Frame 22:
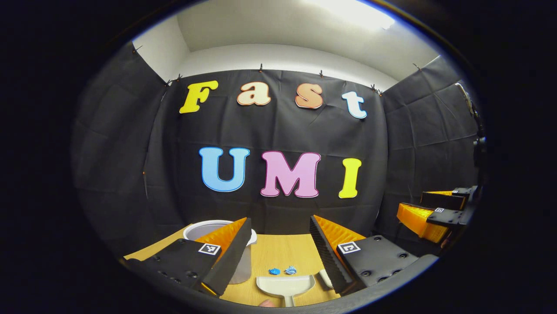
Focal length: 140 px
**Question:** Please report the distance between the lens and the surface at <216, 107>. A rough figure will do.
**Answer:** 68 centimeters

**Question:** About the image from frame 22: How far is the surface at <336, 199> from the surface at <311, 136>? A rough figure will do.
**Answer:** 42 centimeters

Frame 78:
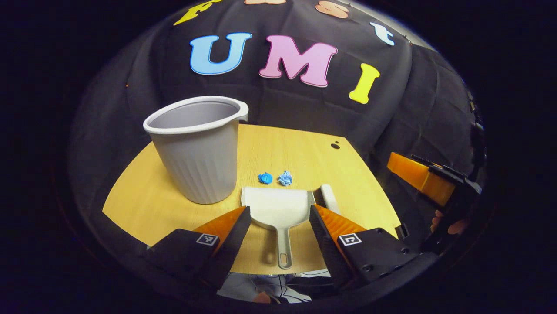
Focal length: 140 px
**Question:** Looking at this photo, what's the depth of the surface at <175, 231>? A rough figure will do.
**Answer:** 7 centimeters

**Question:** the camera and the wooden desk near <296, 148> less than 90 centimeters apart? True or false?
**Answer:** True

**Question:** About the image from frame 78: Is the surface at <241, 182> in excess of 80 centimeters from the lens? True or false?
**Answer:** False

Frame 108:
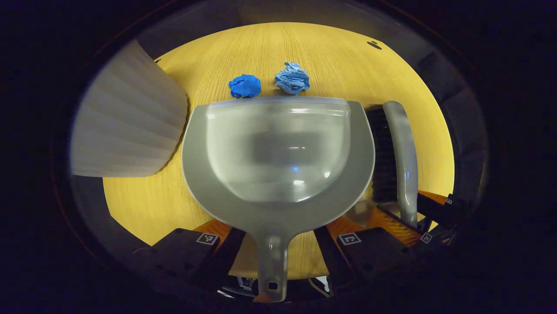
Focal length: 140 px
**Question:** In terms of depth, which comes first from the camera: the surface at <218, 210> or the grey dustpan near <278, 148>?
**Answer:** The surface at <218, 210>

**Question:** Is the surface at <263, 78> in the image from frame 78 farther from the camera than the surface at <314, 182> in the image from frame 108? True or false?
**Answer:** True

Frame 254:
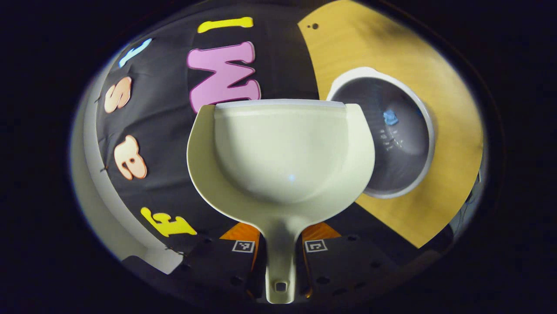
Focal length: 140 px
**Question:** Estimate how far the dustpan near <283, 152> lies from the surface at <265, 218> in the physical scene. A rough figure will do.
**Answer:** 7 centimeters

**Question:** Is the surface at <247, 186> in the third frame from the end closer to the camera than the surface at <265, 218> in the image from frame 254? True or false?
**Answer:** False

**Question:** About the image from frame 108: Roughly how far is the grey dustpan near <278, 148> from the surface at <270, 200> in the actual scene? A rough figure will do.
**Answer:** 6 centimeters

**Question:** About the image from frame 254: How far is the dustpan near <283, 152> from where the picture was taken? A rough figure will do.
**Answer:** 13 centimeters

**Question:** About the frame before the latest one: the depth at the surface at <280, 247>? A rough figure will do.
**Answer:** 8 centimeters

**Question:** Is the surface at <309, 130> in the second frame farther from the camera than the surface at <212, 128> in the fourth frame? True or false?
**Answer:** True

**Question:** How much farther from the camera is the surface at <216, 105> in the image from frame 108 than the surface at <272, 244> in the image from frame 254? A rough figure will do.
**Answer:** 4 centimeters

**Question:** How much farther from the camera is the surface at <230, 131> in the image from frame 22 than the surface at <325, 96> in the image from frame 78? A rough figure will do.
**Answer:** 15 centimeters

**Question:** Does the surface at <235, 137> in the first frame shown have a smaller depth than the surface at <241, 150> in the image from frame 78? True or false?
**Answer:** False

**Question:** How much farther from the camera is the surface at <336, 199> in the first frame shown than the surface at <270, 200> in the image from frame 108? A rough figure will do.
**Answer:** 58 centimeters

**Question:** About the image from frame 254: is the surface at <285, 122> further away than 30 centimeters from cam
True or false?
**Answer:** False

